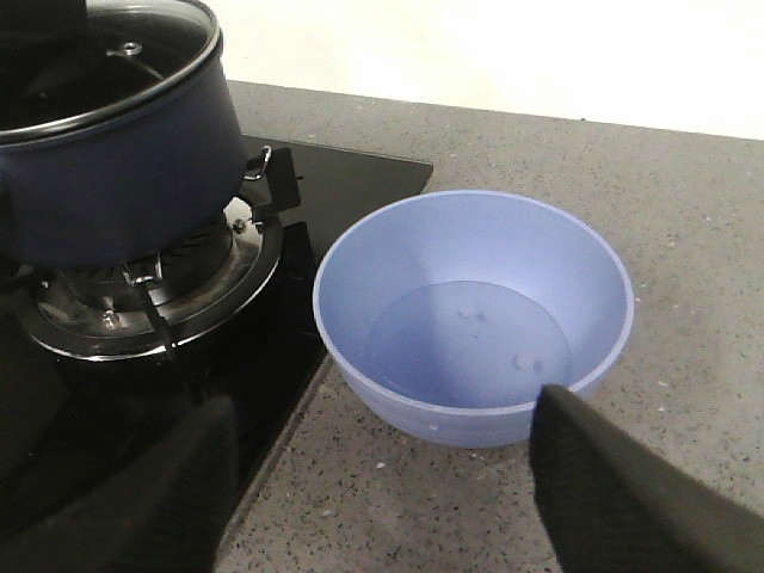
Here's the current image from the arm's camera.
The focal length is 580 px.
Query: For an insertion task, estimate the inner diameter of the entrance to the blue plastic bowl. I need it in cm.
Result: 14 cm
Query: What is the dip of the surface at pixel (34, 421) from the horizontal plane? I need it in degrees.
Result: 1 deg
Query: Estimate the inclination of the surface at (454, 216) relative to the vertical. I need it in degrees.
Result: 23 deg
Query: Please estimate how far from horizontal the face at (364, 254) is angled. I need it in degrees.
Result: 70 deg
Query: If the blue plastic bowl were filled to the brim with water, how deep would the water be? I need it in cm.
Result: 6 cm
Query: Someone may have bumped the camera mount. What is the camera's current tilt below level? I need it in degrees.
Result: 45 deg
